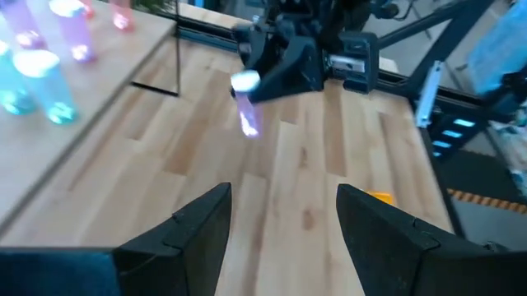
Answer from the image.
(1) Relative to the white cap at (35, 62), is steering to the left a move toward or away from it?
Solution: toward
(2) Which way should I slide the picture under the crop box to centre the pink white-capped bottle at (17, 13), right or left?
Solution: right
